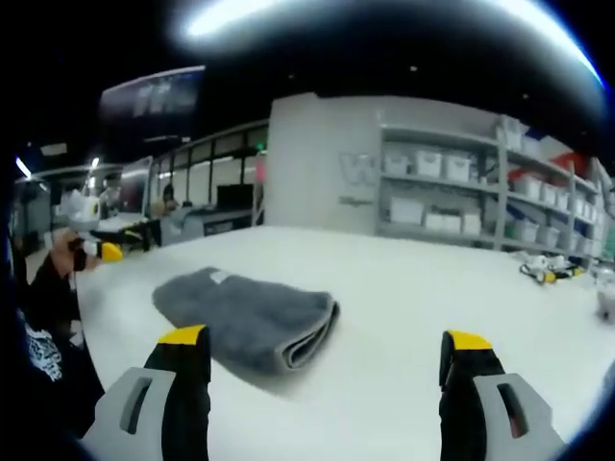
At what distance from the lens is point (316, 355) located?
23.8cm

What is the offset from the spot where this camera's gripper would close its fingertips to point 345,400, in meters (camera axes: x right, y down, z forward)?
(0.014, 0.115, 0.037)

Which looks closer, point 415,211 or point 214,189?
point 415,211

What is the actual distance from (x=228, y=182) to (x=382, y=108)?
131.91 inches

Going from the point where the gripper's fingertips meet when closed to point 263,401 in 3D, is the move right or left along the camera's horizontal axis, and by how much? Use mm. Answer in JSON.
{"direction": "left", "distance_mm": 71}

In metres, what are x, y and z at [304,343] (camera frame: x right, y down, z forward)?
(-0.020, 0.123, 0.219)

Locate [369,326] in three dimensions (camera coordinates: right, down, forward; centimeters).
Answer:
(8.0, 14.3, 30.9)

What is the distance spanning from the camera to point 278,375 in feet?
0.65

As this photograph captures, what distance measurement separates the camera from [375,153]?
101.54 inches

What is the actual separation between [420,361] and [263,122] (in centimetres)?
418.1

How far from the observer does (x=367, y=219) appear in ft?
9.11

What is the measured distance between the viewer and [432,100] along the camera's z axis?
2103 millimetres

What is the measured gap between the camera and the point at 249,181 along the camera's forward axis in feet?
12.50

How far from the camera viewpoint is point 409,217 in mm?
2273

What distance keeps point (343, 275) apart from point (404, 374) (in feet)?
1.15

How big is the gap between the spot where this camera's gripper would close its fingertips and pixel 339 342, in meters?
0.17

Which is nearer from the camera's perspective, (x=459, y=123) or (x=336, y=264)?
(x=336, y=264)

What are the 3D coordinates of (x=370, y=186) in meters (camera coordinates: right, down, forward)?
(0.680, -0.727, 2.693)

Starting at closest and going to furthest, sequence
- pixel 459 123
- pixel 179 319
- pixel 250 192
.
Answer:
pixel 179 319 → pixel 459 123 → pixel 250 192

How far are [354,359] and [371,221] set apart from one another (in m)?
2.65

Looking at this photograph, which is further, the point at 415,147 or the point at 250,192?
the point at 250,192

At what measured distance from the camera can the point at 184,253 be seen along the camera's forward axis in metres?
0.63

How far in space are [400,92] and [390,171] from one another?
4.436ft

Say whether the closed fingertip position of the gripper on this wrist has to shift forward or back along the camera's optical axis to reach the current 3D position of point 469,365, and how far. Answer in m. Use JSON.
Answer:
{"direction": "back", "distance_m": 0.073}

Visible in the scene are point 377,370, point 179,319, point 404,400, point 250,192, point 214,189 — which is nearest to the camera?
point 404,400

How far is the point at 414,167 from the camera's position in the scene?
80.34 inches

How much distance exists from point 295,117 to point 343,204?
1.56 m
